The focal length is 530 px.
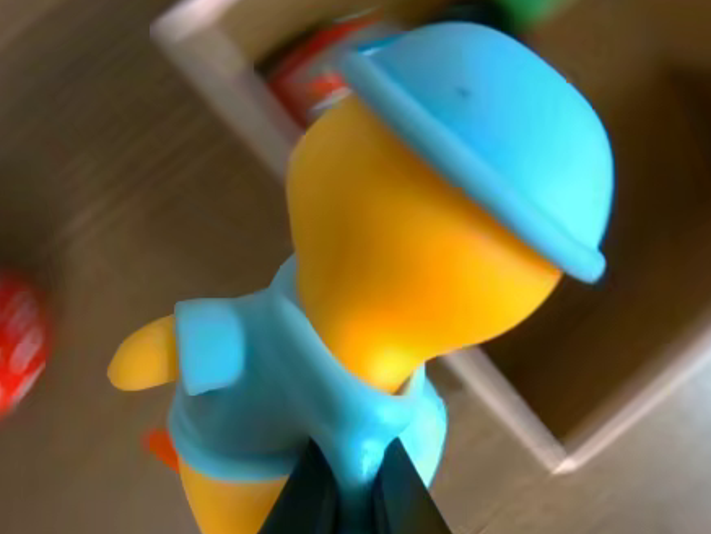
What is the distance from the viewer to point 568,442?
0.171 meters

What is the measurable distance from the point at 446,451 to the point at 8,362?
0.209 m

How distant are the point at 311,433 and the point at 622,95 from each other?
10.24 inches

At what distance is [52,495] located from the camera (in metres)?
0.269

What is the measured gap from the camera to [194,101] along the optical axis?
26.8 centimetres

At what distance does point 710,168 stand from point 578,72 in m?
0.086

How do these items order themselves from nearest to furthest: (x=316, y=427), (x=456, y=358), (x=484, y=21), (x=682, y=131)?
(x=316, y=427) < (x=456, y=358) < (x=484, y=21) < (x=682, y=131)

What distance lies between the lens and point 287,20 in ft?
0.697

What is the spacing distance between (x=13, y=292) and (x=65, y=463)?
97 millimetres

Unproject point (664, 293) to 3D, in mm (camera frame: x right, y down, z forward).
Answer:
(129, 11, 218)

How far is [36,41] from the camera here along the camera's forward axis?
10.46 inches

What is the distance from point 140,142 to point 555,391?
227 millimetres

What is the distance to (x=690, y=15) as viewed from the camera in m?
0.240

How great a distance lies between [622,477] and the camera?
27.7 centimetres

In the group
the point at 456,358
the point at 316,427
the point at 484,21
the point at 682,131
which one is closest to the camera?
the point at 316,427

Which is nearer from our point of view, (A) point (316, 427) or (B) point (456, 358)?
(A) point (316, 427)

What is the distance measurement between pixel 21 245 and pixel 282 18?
6.86 inches

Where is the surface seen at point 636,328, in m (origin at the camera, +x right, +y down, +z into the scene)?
(0.111, 0.024, 0.207)

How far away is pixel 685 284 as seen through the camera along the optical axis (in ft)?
0.686

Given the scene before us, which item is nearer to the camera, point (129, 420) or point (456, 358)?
point (456, 358)

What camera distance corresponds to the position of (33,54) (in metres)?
0.266

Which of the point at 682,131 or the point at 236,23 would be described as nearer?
the point at 236,23

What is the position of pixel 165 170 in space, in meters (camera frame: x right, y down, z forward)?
(-0.097, -0.049, 0.269)
